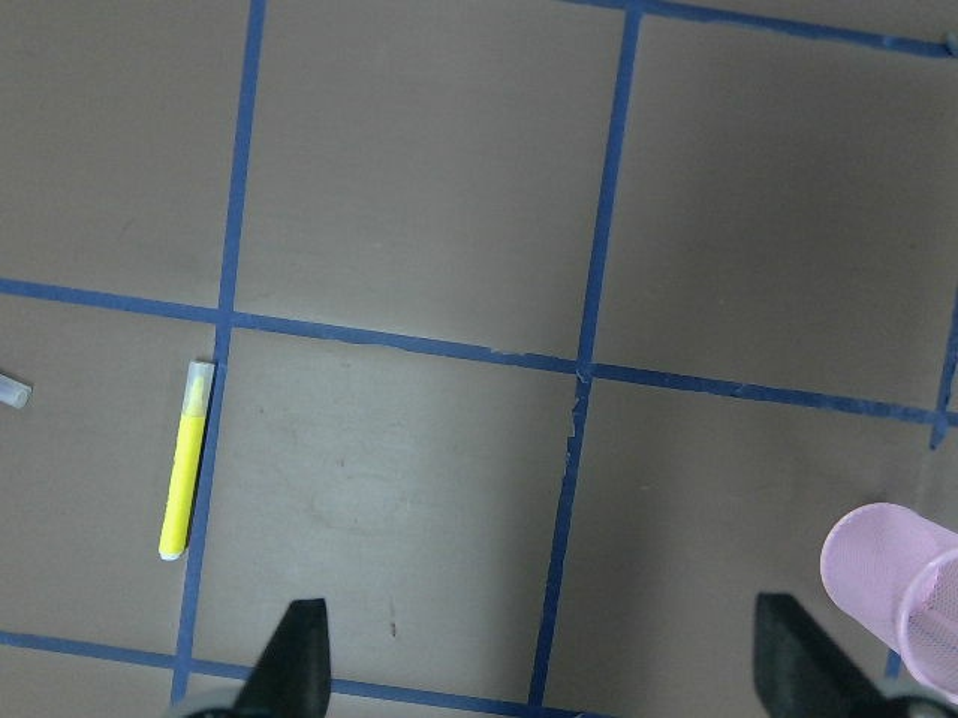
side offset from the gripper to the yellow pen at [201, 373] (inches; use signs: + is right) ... -7.5
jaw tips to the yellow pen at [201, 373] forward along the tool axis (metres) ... 0.280
